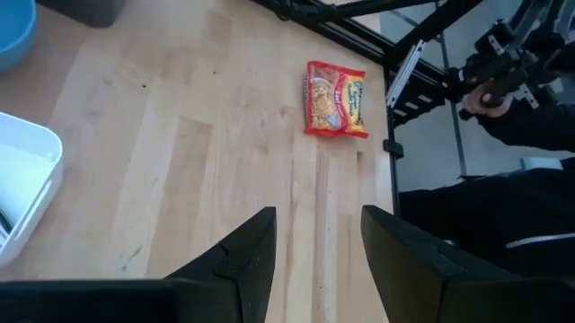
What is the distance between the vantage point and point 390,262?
0.269 ft

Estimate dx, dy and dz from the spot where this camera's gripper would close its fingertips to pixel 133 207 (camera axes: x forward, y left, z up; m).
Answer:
(0.247, 0.203, -0.034)

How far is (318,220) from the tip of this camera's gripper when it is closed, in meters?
0.381

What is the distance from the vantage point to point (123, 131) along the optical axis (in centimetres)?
37.7

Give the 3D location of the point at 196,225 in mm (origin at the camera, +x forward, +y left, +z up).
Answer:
(386, 124, -81)

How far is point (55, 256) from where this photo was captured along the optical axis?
0.307 metres

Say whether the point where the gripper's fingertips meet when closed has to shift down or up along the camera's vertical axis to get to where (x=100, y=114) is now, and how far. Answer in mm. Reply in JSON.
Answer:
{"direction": "up", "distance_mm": 83}

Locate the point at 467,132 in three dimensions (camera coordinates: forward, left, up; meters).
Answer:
(2.520, -1.550, 0.281)

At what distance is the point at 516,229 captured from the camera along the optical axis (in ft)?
2.401

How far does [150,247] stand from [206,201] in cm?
8.9

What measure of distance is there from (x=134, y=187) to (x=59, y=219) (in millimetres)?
81

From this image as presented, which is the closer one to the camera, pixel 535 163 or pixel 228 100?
pixel 228 100

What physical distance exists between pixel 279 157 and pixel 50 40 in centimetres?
34.3

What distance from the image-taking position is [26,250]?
0.298m

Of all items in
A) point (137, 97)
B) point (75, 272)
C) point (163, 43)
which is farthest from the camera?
point (163, 43)

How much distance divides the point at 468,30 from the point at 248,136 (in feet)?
12.253

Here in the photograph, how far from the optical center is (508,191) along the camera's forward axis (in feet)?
2.647

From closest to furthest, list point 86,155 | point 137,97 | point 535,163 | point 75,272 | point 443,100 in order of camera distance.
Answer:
1. point 75,272
2. point 86,155
3. point 137,97
4. point 443,100
5. point 535,163

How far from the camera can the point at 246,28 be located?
533 mm

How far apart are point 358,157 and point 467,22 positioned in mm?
3666

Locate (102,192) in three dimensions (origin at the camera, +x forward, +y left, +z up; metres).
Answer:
(0.346, 0.224, -0.033)

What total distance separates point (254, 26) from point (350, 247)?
0.438 metres

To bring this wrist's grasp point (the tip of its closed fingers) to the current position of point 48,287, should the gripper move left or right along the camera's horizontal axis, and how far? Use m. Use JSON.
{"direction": "left", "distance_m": 0.040}

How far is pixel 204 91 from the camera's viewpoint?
1.482 feet

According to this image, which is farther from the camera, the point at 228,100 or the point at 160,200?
the point at 228,100

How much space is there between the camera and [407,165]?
1984 mm

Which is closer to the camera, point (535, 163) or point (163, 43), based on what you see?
point (163, 43)
